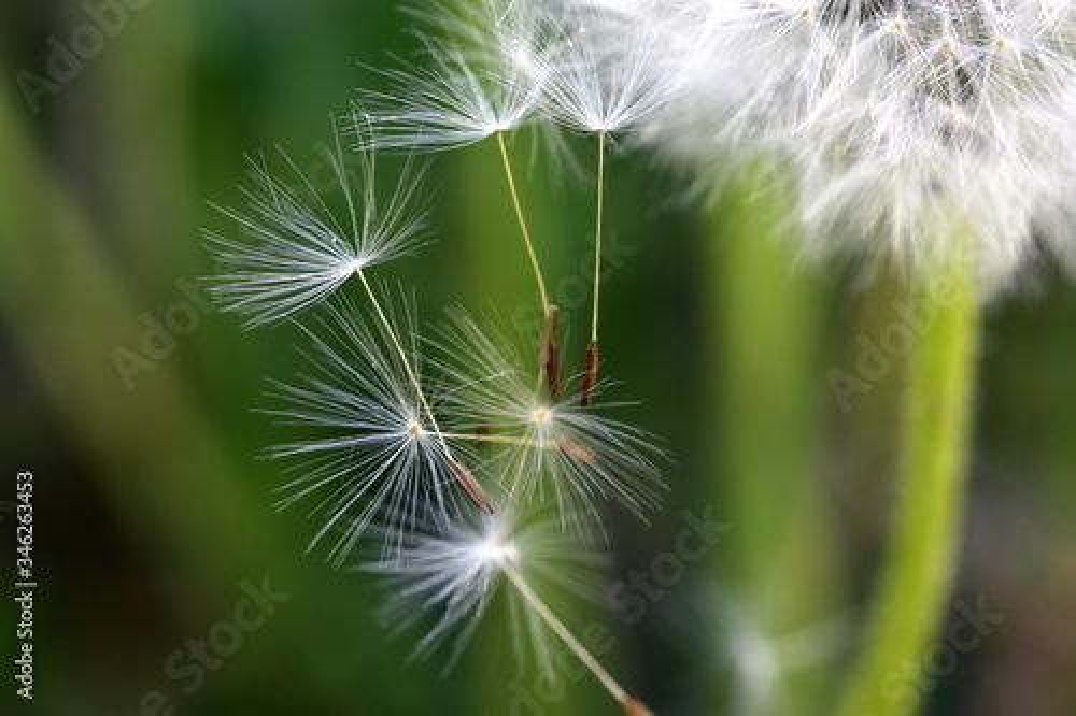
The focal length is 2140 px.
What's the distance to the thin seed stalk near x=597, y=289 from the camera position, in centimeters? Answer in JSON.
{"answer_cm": 8.6}

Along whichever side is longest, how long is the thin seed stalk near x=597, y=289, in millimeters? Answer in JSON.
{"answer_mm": 11}

